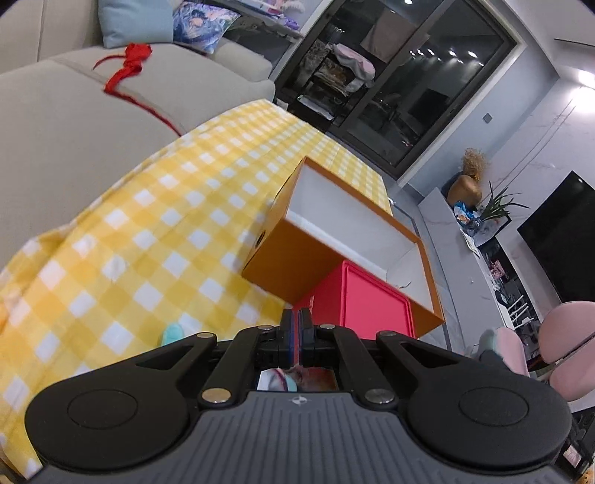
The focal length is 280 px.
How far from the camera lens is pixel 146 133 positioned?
46.0 cm

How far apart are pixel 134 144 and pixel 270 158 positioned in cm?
32.3

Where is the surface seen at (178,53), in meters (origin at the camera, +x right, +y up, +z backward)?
(-0.474, 0.772, -0.823)

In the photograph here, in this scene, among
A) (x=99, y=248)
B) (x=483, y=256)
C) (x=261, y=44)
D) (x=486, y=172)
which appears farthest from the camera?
(x=486, y=172)

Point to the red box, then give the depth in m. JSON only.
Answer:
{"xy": [367, 302], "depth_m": 0.296}

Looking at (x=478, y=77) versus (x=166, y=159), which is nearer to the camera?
(x=166, y=159)

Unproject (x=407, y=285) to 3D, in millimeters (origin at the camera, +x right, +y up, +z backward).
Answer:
(209, -70, -498)

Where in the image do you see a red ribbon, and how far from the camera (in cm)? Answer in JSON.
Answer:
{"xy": [128, 67], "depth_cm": 52.5}

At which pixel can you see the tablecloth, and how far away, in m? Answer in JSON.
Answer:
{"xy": [148, 242], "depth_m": 0.314}

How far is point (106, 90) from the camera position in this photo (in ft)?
1.445

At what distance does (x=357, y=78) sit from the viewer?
2.045 m

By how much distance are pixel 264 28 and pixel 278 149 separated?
4.230ft

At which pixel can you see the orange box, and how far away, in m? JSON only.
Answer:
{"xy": [353, 231], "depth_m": 0.538}

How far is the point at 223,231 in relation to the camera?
402 millimetres

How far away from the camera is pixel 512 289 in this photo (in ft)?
4.928

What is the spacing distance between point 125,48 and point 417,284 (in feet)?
3.583

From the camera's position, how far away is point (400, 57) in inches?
81.08

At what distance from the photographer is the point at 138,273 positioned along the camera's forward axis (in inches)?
11.04

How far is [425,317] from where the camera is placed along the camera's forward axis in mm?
364

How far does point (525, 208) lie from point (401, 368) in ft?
7.849

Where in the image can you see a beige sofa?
(55, 111)
